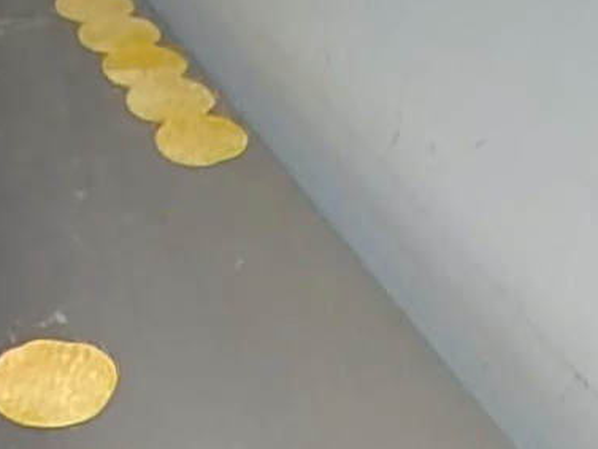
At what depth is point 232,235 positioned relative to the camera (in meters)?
0.812

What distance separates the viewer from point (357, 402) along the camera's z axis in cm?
69.4

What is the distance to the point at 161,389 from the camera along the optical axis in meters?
0.688

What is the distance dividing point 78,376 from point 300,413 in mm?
157

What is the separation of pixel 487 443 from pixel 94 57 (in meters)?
0.600

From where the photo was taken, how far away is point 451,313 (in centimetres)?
76.9

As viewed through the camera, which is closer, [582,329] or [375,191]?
[582,329]

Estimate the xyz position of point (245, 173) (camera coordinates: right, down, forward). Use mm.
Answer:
(-49, -46, 895)

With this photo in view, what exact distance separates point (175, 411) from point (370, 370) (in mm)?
148

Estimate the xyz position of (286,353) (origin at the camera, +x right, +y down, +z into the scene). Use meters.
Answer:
(-0.009, 0.095, 0.725)

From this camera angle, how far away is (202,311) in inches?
29.40

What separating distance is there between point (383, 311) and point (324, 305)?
0.046 metres

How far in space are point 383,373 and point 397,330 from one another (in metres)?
0.045

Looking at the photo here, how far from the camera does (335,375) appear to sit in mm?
715

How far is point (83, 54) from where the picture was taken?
103.7 cm

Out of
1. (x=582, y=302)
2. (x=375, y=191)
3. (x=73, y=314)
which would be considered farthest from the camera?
(x=375, y=191)

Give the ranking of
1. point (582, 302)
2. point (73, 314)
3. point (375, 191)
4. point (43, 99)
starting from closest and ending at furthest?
point (582, 302), point (73, 314), point (375, 191), point (43, 99)

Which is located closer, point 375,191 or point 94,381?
point 94,381

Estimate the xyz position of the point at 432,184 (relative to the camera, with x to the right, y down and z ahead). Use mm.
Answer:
(105, -31, 775)

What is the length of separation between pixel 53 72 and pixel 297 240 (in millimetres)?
355

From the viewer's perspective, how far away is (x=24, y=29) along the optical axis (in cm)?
108.7

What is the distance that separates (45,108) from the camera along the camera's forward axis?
37.51 inches

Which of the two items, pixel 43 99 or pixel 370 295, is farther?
pixel 43 99
